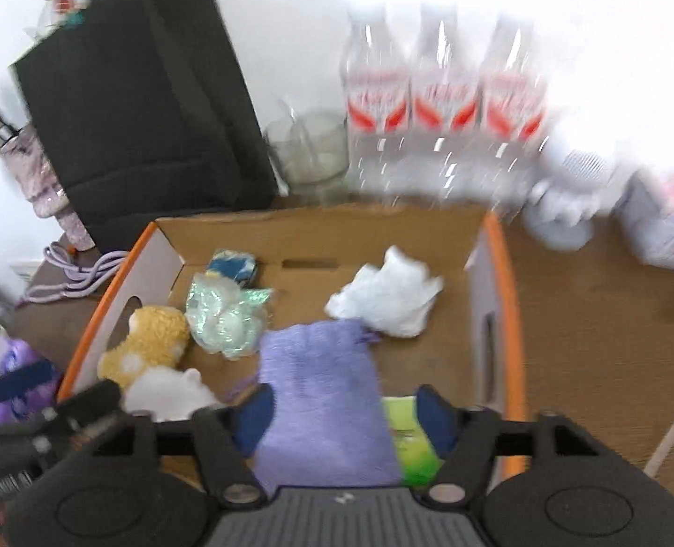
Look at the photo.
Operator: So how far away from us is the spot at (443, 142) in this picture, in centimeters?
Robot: 30.0 cm
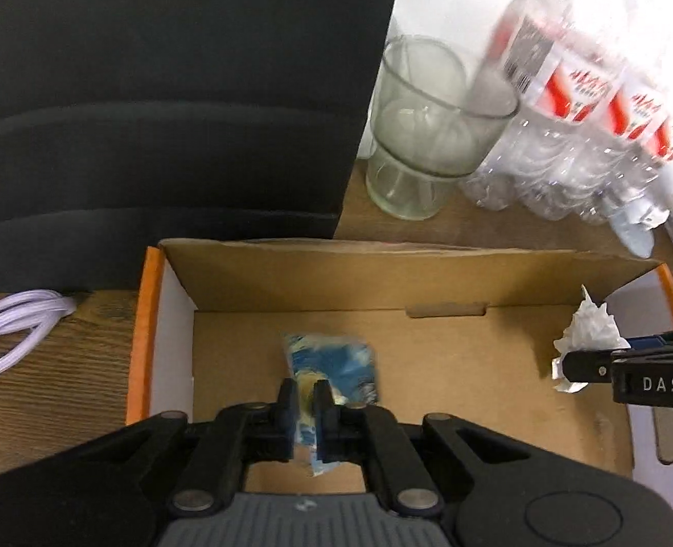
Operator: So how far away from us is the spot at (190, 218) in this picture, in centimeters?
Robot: 17.3 cm
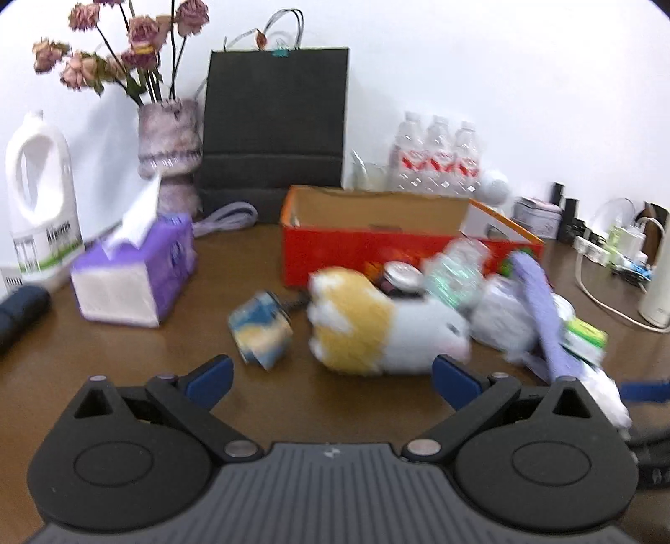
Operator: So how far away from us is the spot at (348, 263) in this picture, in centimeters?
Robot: 32.7 cm
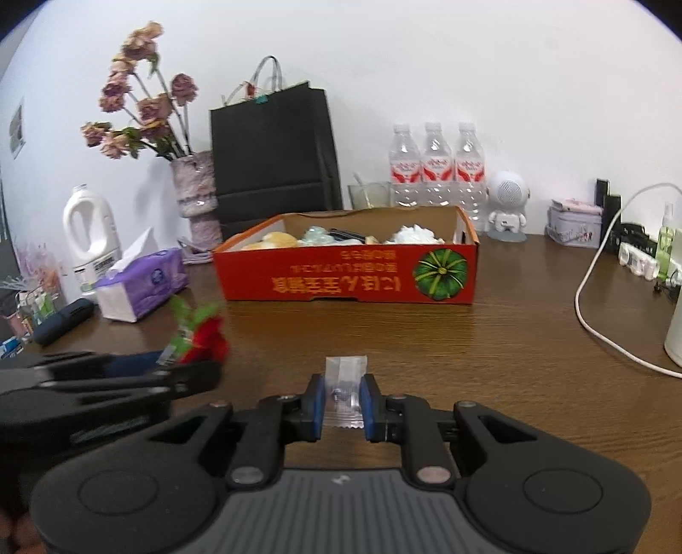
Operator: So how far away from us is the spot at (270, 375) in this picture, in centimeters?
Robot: 26.5 cm
